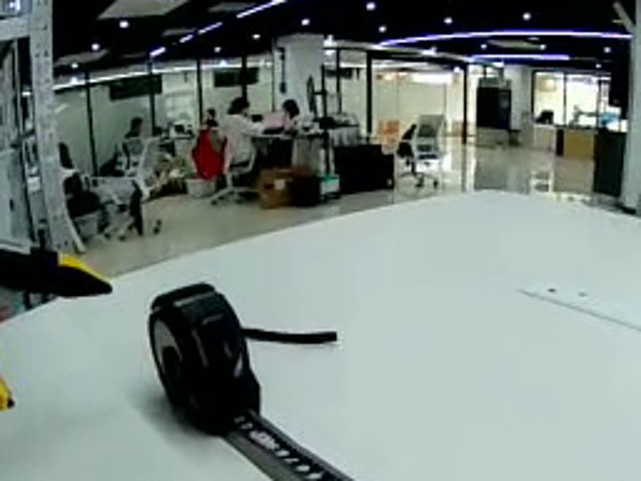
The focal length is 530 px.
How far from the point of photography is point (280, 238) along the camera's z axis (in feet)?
2.71

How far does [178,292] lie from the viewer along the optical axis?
34.2 centimetres

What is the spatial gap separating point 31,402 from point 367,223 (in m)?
0.62

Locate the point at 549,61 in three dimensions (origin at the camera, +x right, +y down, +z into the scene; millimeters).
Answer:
(2671, -2390, 5881)

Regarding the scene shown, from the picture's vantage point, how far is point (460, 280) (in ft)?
1.89

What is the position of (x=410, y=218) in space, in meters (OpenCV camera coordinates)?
(0.153, -0.041, 0.910)

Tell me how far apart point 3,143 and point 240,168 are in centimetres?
389.9

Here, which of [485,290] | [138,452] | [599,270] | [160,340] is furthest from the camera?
[599,270]

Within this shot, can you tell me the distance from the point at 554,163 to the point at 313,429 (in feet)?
19.71

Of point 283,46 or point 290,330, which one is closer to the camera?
point 290,330

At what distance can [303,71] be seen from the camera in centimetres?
631.1

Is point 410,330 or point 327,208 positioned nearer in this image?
point 410,330

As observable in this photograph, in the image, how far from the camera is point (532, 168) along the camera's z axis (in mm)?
5476

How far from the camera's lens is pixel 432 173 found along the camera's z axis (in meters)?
5.53

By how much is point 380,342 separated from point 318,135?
4.85 metres

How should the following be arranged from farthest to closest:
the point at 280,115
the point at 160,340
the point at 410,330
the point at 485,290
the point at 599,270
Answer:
the point at 280,115 > the point at 599,270 > the point at 485,290 > the point at 410,330 > the point at 160,340

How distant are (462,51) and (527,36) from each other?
0.84 metres

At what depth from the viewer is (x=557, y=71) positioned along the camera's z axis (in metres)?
5.80

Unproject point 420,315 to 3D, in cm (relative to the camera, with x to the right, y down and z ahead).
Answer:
(9.4, 7.0, 48.6)

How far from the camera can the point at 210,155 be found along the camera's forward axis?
18.096 feet

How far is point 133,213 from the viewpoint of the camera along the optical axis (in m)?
4.46

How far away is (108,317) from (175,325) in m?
0.28

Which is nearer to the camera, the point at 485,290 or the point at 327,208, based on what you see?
the point at 485,290
